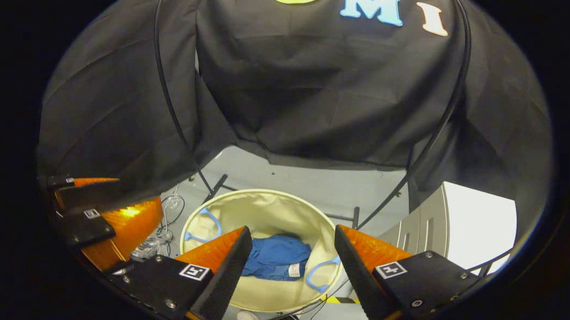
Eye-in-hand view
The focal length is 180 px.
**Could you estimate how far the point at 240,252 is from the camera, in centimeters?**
11.2 centimeters

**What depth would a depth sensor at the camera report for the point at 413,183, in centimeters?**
98.5 centimeters

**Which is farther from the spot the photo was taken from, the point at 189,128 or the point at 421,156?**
The point at 189,128

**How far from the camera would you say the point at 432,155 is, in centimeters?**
80.8 centimeters

